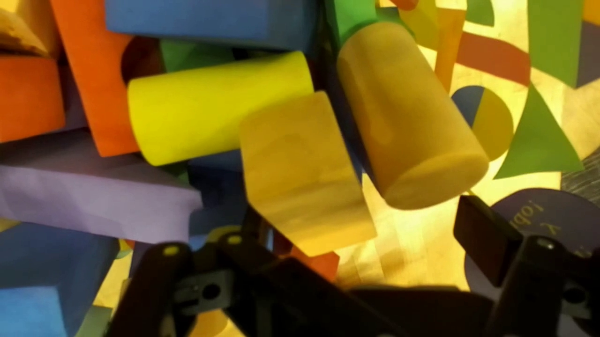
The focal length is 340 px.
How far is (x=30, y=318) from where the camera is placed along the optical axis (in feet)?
0.494

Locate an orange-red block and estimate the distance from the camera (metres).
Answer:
(101,93), 0.156 metres

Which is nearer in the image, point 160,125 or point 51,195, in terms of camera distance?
point 160,125

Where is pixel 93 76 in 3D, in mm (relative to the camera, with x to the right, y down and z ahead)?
(-92, -41, 153)

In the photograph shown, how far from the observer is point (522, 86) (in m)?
0.309

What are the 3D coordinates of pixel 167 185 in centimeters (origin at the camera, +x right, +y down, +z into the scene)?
(-6.4, 0.8, 16.4)

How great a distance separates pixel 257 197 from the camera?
4.75 inches

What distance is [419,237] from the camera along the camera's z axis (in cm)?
37.7

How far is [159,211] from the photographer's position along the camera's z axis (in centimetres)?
17.0

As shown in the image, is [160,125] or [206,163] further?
[206,163]

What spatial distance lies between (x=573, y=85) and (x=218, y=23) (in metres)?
0.336

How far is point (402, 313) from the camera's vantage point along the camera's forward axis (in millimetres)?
85

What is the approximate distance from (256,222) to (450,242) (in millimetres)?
324

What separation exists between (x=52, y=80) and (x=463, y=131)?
0.628 feet

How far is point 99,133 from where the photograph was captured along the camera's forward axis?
0.538 ft

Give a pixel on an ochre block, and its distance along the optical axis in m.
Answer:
[300,159], 0.123 m

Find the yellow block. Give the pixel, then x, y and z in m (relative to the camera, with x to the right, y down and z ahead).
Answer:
[215,108], at (-0.034, -0.024, 0.137)

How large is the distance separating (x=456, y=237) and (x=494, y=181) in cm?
23.1

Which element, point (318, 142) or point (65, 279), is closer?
point (318, 142)

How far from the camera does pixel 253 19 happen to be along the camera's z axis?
0.433ft
